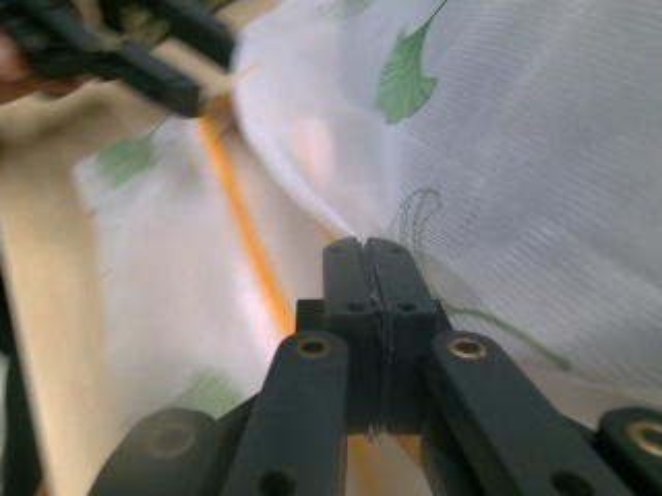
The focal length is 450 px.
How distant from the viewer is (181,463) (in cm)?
5.1

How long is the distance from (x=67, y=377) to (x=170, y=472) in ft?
0.552

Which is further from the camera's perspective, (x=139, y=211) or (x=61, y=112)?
(x=61, y=112)

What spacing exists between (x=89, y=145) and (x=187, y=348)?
0.532 feet

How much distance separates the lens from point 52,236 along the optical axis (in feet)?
0.770

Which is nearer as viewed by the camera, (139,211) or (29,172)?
(139,211)

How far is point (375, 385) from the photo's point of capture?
8.2 cm

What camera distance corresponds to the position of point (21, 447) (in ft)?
0.845

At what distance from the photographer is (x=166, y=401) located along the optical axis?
0.173 m

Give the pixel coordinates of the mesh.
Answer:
(555,156)

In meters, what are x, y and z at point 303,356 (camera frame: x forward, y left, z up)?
(0.068, 0.004, -0.016)

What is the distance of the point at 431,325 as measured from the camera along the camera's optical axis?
79 mm

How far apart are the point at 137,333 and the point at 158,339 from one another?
1.1 cm

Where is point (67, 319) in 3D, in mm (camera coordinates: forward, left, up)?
(203, 122, -33)

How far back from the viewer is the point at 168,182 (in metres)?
0.238

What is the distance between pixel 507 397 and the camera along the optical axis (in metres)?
0.060

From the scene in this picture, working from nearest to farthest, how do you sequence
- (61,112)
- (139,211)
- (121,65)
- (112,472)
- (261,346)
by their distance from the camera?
(112,472), (261,346), (121,65), (139,211), (61,112)

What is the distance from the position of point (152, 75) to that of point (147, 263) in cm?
8.7
